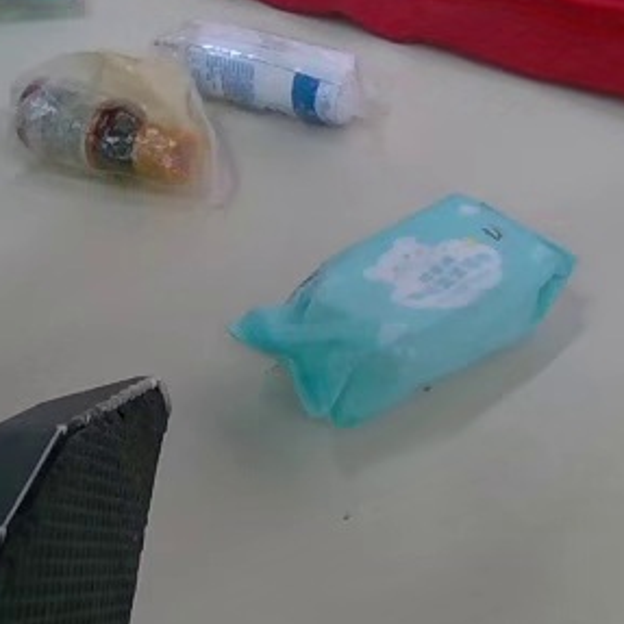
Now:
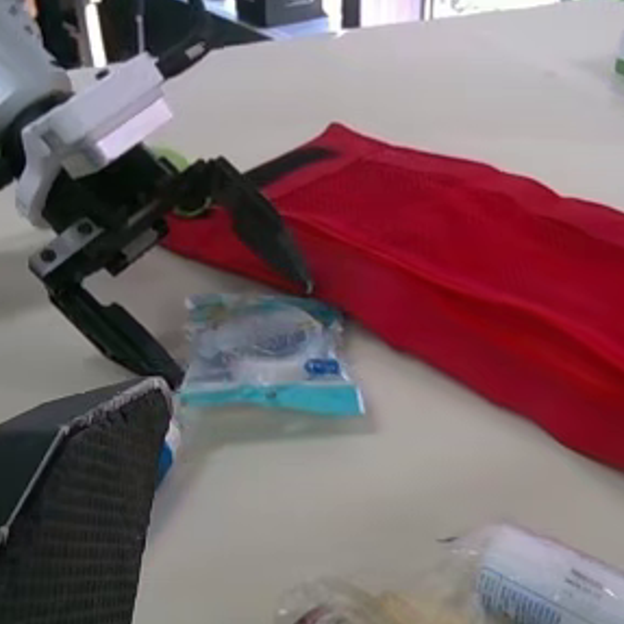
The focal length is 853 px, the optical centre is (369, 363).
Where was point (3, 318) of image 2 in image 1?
out of view
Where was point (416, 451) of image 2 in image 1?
[141, 17]
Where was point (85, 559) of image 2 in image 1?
on the gripper
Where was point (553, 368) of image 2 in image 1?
out of view
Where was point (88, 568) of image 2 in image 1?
on the gripper
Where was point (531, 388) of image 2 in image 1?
out of view
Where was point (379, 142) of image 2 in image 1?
out of view
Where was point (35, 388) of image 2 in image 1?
out of view
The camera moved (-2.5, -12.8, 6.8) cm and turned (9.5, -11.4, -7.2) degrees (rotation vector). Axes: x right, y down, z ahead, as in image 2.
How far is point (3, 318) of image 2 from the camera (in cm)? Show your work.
In image 1: out of view, so can't triangulate
Depth ≈ 39.9 cm
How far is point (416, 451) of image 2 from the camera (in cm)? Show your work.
In image 1: (141, 17)
Lens distortion: small
Corrected for the turn = (141, 17) rotated by (-9.5, 11.4, 7.2) degrees = (356, 166)
Shift in y = 166 - 451 = -285 px
Pixels from centre = 166 - 363 = -197 px
Depth = (focal length · move down - pixels from centre · move ahead) / shift = (853 · (-12.8) - (-197) · 6.8) / (-285) = (-10918.4 - (-1339.6)) / (-285) = -9578.8 / (-285) = 33.6 cm
